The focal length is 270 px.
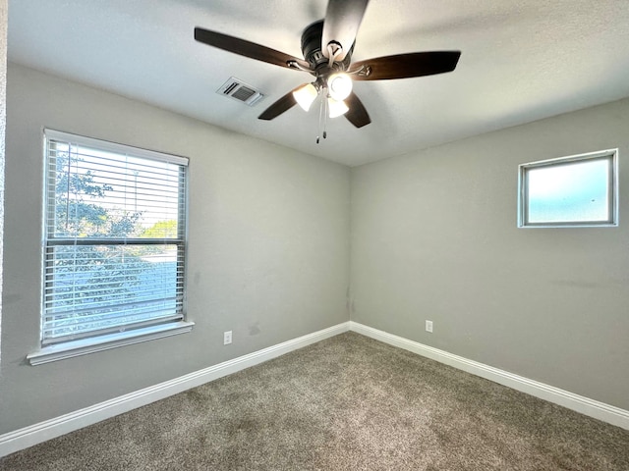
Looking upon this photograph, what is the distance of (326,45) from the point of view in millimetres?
1221

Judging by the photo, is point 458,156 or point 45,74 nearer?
point 45,74

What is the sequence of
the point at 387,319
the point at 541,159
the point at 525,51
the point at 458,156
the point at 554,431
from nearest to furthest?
the point at 525,51 < the point at 554,431 < the point at 541,159 < the point at 458,156 < the point at 387,319

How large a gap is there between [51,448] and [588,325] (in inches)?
148

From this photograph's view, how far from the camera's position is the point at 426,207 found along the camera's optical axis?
302 centimetres

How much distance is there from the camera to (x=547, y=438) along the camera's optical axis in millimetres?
1820

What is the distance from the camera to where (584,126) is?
6.89ft

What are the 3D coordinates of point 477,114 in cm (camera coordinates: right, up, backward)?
(132, 99, -222)

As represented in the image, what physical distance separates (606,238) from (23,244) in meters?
3.98

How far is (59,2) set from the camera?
4.18 ft

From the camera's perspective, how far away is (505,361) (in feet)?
8.02

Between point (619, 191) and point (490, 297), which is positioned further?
point (490, 297)

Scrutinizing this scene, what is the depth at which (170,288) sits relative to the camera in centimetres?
230

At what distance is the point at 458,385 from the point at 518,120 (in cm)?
235

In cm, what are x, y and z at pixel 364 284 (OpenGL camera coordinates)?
(66, -65, -362)

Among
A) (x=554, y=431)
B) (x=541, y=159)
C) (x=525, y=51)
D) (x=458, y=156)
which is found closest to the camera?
(x=525, y=51)

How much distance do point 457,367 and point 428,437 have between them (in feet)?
3.71

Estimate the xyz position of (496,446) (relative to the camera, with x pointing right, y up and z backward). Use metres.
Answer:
(1.16, -1.35, -1.74)

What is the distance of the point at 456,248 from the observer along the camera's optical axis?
2.79 metres

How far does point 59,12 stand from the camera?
4.33 ft

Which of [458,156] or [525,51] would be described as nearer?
[525,51]

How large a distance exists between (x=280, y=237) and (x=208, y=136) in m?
1.22

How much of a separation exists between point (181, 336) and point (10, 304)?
1.06 meters
